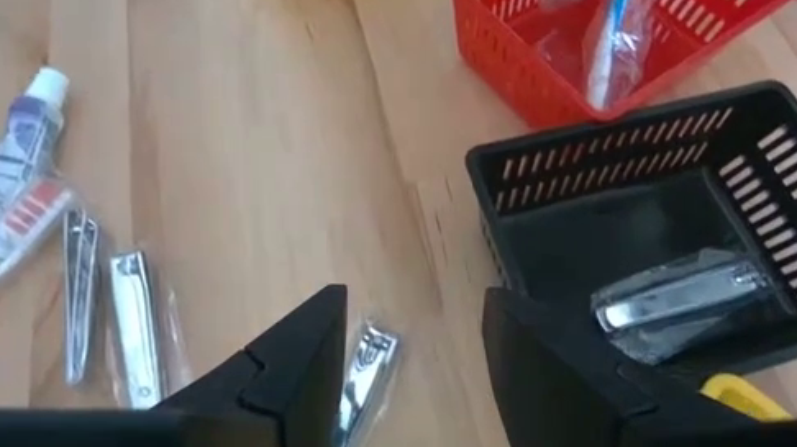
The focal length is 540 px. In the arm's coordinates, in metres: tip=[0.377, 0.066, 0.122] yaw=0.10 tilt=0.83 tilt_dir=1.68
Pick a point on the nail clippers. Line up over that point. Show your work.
Nail clippers: pixel (368, 372)
Spot straight below the gripper: (403, 399)
Offset right in the picture ≈ -0.015 m
Offset up in the picture ≈ 0.010 m
Picture right, in the arm's axes = (cos(yaw), sin(yaw)) = (cos(0.10), sin(0.10)) = (0.995, 0.100)
Picture up, in the arm's axes = (-sin(yaw), cos(yaw)) = (-0.100, 0.995)
Move = offset right · picture right + offset up · picture up = -0.015 · (0.995, 0.100) + 0.010 · (-0.100, 0.995) = (-0.016, 0.008) m
Goal = tip + move = (0.377, 0.066) + (-0.016, 0.008) = (0.361, 0.074) m
Length of the move = √((-0.016)² + 0.008²) = 0.018 m
Lined up before the move (within 0.02 m)? 0.018 < 0.02, so yes
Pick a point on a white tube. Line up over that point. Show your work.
White tube: pixel (12, 162)
Spot straight below the gripper: (403, 399)
Offset right in the picture ≈ -0.193 m
Offset up in the picture ≈ 0.109 m
Picture right, in the arm's axes = (cos(yaw), sin(yaw)) = (cos(0.10), sin(0.10)) = (0.995, 0.100)
Picture up, in the arm's axes = (-sin(yaw), cos(yaw)) = (-0.100, 0.995)
Move = offset right · picture right + offset up · picture up = -0.193 · (0.995, 0.100) + 0.109 · (-0.100, 0.995) = (-0.203, 0.089) m
Goal = tip + move = (0.377, 0.066) + (-0.203, 0.089) = (0.174, 0.155) m
Length of the move = √((-0.203)² + 0.089²) = 0.222 m
Lined up before the move (within 0.02 m)? 0.222 ≥ 0.02, so no
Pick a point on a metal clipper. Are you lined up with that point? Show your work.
Metal clipper: pixel (669, 302)
Spot straight below the gripper: (403, 399)
Offset right in the picture ≈ 0.121 m
Offset up in the picture ≈ 0.040 m
Picture right, in the arm's axes = (cos(yaw), sin(yaw)) = (cos(0.10), sin(0.10)) = (0.995, 0.100)
Picture up, in the arm's axes = (-sin(yaw), cos(yaw)) = (-0.100, 0.995)
Move = offset right · picture right + offset up · picture up = 0.121 · (0.995, 0.100) + 0.040 · (-0.100, 0.995) = (0.116, 0.052) m
Goal = tip + move = (0.377, 0.066) + (0.116, 0.052) = (0.493, 0.118) m
Length of the move = √(0.116² + 0.052²) = 0.127 m
Lined up (within 0.02 m)? 0.127 ≥ 0.02, so no
